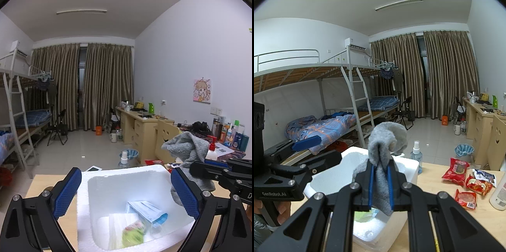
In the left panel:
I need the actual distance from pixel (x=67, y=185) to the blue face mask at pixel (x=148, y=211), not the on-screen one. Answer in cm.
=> 20.5 cm
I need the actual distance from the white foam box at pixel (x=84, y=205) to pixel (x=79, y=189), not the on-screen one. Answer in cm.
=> 3.7 cm
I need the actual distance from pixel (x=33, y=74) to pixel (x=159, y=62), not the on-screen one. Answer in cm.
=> 342.7 cm
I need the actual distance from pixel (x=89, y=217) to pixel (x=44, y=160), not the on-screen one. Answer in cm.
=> 210.9 cm
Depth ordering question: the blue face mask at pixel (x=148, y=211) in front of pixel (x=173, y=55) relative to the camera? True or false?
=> True
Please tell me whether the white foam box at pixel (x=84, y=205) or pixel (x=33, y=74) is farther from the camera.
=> Pixel (x=33, y=74)
